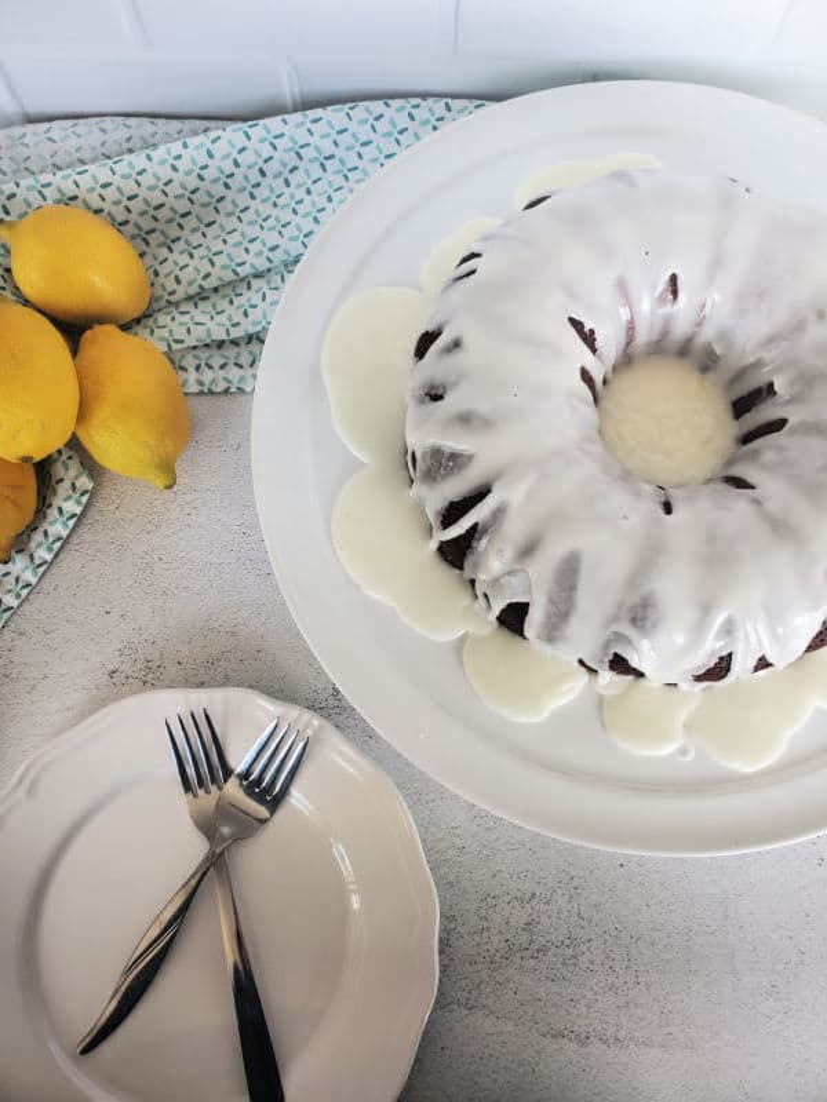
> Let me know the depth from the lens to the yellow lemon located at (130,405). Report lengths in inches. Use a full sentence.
The range from the camera to the yellow lemon located at (130,405) is 27.4 inches.
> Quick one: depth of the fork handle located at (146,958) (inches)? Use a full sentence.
The fork handle located at (146,958) has a depth from the camera of 25.3 inches.
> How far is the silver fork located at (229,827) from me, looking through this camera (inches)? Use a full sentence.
The distance between the camera and the silver fork located at (229,827) comes out to 26.0 inches.
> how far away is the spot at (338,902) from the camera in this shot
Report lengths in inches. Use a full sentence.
As far as I can tell, the spot at (338,902) is 25.8 inches from the camera.
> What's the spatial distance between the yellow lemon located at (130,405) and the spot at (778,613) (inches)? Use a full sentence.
Measured point to point, the yellow lemon located at (130,405) and the spot at (778,613) are 12.3 inches apart.
